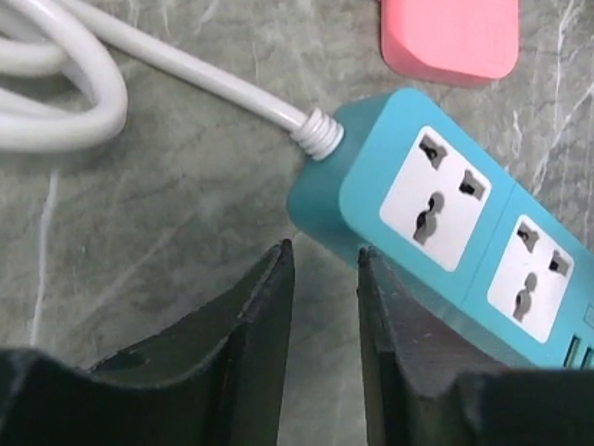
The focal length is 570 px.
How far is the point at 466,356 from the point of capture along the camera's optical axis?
79 mm

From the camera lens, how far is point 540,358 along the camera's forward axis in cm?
18.7

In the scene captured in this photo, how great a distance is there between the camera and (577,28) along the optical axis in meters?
0.245

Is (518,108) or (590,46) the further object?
(590,46)

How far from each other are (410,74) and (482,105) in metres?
0.040

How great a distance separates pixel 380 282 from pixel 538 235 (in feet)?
0.326

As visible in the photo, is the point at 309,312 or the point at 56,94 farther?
the point at 309,312

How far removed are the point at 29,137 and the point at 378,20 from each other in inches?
4.91

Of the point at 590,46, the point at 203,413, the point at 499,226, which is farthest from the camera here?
the point at 590,46

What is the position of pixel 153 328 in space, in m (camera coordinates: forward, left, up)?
(0.161, 0.039, -0.029)

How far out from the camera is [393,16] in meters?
0.183

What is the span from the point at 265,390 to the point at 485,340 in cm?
9.6

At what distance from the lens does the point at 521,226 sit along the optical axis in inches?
7.28

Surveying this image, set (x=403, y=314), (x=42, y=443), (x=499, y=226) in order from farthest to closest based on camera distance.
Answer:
(x=499, y=226) → (x=403, y=314) → (x=42, y=443)

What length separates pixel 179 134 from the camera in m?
0.164

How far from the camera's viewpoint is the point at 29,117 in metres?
0.121

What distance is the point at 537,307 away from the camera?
0.187 meters

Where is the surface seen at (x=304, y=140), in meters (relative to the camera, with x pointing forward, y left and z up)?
(0.170, -0.002, 0.025)

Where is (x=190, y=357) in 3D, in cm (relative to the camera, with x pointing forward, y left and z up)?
(8.0, 1.4, -1.8)

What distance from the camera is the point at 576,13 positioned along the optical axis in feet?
0.801

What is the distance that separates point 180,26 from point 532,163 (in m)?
0.153

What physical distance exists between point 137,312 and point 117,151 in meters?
0.044
